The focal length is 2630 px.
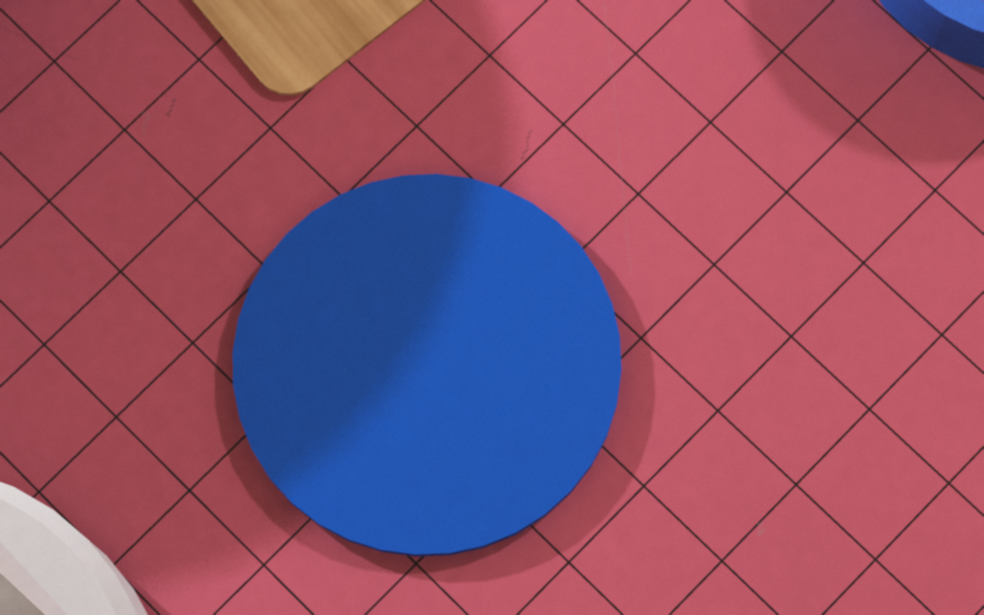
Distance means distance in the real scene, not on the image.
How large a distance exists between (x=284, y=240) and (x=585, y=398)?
3.36 inches

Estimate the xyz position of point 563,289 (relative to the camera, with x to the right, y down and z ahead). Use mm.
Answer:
(18, -4, 655)

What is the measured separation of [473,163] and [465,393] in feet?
0.20

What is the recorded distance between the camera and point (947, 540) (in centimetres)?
64.2

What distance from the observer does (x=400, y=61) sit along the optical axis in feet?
2.21

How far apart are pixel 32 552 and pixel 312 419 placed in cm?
7.8

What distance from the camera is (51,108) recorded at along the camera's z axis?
2.212ft

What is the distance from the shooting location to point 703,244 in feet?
2.17

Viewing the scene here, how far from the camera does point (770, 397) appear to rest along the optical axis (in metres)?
0.65

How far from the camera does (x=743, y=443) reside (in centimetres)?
64.9

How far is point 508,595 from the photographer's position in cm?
64.2

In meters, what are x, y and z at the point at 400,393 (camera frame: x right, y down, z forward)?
(-0.023, 0.021, 0.650)

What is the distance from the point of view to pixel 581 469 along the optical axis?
64.4 cm

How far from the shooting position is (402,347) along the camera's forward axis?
2.142 ft

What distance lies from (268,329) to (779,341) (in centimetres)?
12.7

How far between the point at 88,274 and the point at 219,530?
7.4 centimetres

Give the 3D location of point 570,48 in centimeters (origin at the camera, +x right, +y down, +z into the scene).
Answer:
(2.0, -6.6, 67.4)

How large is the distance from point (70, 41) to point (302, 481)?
132mm
